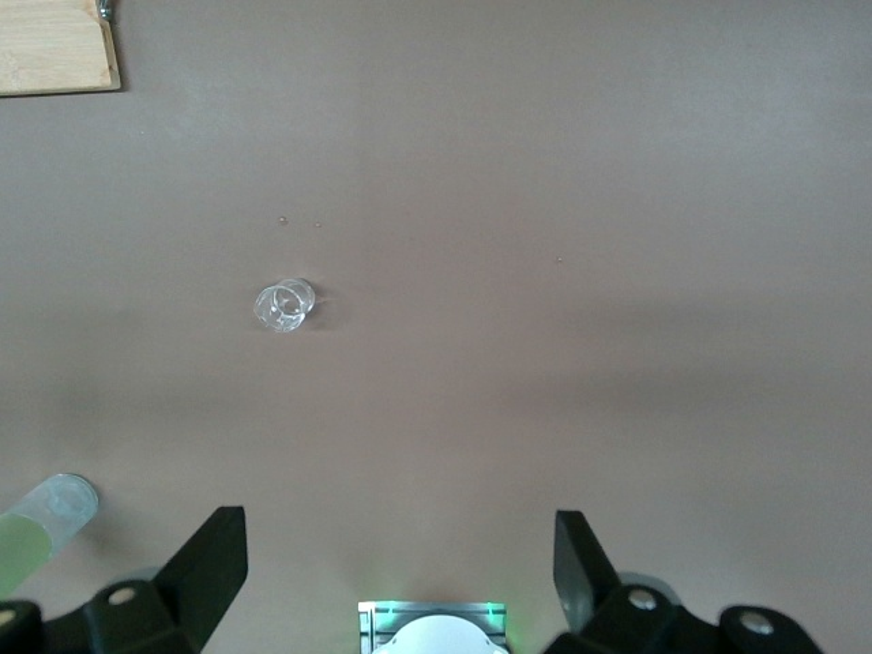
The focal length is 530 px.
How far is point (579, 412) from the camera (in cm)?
62.4
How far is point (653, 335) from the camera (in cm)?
59.9
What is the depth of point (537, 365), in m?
0.61
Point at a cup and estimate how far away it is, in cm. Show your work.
Pixel: (284, 305)
Edge pixels: (266, 326), (303, 279)
Span in pixels = sqrt((303 - 266)^2 + (326 - 279)^2) = 60 px
Physical span: about 6.6 cm
Depth = focal length * physical span / span in pixels = 530 * 6.6 / 60 = 58.3 cm
